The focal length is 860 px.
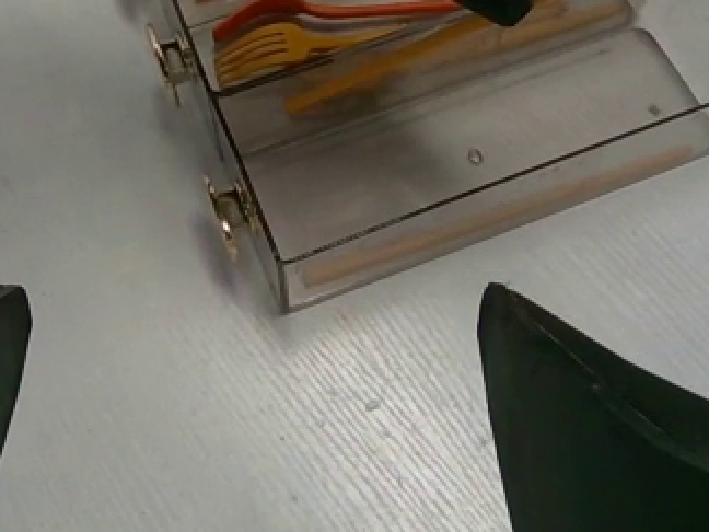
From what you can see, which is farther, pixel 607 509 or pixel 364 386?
pixel 364 386

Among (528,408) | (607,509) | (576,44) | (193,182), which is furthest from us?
(576,44)

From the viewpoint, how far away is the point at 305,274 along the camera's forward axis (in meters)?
0.333

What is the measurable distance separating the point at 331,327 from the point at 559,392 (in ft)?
0.855

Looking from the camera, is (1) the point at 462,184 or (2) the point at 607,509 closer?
(2) the point at 607,509

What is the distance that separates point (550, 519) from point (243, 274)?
27.2 cm

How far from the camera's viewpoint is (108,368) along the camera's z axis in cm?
35.9

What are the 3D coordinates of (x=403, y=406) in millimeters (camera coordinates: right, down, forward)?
(20, 57, 359)

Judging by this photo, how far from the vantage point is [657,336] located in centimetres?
37.5

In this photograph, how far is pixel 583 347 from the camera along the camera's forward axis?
0.119 meters

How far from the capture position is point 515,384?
0.434 feet

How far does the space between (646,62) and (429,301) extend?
0.546 feet

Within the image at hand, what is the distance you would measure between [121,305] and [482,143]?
7.14 inches

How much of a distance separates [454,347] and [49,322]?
174mm

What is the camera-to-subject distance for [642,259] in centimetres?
38.8

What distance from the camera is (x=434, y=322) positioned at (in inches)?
14.69

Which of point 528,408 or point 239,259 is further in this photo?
point 239,259

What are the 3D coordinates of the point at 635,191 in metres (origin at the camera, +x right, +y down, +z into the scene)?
(0.128, -0.034, 0.400)

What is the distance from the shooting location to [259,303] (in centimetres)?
37.2

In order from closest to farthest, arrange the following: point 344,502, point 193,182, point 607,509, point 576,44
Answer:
point 607,509 → point 344,502 → point 193,182 → point 576,44

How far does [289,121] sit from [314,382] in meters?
0.126

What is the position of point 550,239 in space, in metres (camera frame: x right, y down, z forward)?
(0.086, -0.012, 0.389)

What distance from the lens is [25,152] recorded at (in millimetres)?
395
